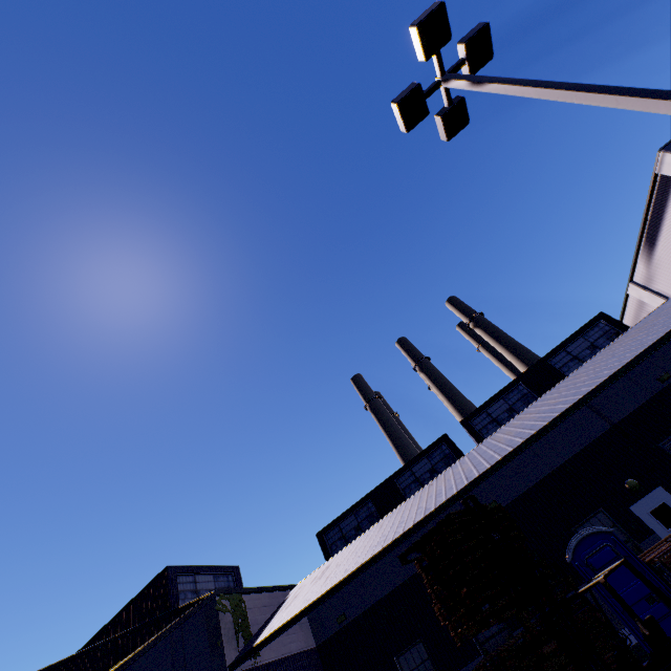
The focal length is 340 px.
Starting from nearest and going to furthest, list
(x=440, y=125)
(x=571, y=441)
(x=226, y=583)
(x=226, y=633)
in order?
(x=440, y=125)
(x=226, y=633)
(x=571, y=441)
(x=226, y=583)

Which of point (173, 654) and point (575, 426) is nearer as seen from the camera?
point (173, 654)

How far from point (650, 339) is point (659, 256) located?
7.16 metres

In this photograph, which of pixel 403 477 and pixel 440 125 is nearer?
pixel 440 125

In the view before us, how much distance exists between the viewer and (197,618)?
1377 cm

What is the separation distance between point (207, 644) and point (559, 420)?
50.8 ft

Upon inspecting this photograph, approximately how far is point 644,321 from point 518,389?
7.16 m

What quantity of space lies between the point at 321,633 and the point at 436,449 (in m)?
11.4

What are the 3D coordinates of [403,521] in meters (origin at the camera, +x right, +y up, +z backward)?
(2.68, -7.38, -13.31)

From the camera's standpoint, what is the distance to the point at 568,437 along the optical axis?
15609mm

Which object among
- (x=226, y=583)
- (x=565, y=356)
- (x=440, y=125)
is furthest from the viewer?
(x=565, y=356)

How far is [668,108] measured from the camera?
418 centimetres

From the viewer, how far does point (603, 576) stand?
18.0 ft

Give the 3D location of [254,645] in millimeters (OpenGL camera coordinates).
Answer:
(-2954, -11262, -12195)

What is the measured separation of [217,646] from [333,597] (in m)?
6.49

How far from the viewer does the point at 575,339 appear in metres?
20.4

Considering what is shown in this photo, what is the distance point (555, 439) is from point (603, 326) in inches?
353

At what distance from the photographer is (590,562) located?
9289mm

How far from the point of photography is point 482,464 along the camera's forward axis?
40.4 feet

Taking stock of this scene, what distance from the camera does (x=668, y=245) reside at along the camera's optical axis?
15.0 m

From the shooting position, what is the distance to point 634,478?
45.4 ft

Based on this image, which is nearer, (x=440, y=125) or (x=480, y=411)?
(x=440, y=125)

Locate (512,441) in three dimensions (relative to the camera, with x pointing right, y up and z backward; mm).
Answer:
(6492, -3910, -12328)
